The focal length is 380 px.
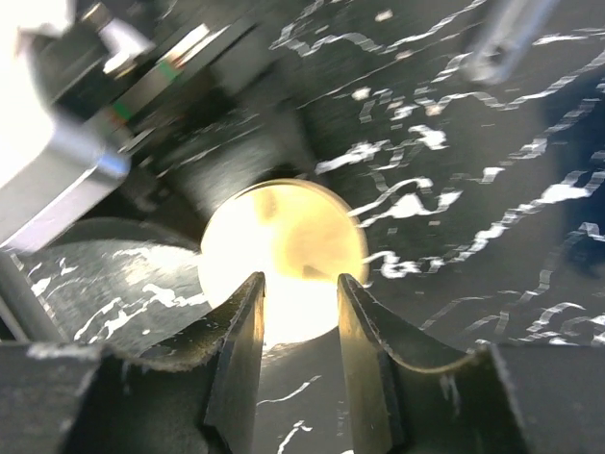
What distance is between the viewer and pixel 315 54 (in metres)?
0.24

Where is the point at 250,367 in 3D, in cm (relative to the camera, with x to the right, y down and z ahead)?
(-1.5, 4.1, 10.8)

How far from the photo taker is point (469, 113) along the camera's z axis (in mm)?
246

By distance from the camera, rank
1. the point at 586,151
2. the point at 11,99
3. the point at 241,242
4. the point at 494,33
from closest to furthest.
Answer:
the point at 11,99
the point at 241,242
the point at 494,33
the point at 586,151

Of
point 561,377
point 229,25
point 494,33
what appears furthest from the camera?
point 494,33

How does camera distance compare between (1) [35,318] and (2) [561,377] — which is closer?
(2) [561,377]

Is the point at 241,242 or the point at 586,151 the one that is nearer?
the point at 241,242

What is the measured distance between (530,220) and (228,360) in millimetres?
251

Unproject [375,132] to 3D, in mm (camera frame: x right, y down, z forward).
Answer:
(48, -62, 246)

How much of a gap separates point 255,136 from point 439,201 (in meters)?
0.13

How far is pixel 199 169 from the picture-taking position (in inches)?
9.74

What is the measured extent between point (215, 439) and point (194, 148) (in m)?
0.20

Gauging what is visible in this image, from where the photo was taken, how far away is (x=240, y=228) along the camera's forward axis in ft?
0.60

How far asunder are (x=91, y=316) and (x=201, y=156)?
0.14 metres

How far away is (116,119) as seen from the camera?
5.21 inches

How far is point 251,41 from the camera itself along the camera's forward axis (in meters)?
0.13

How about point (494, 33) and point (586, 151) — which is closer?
point (494, 33)

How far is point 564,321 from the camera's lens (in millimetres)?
270

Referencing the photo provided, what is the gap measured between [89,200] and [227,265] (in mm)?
94

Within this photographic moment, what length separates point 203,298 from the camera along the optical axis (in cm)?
26.1

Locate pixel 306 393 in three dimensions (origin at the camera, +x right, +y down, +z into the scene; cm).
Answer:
(0.3, 12.3, 27.4)

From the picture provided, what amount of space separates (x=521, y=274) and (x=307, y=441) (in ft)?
0.65

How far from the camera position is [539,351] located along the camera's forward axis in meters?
0.03
